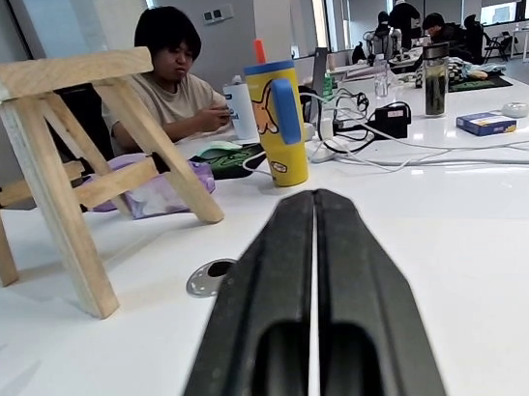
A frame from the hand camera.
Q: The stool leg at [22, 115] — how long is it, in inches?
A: Probably 8 in.
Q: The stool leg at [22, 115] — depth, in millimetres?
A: It's roughly 223 mm from the lens.
